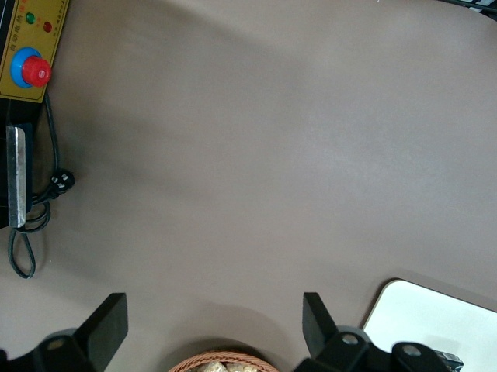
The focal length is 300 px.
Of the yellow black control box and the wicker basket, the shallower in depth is the yellow black control box.
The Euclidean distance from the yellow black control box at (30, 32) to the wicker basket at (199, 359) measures fifty-eight centimetres.
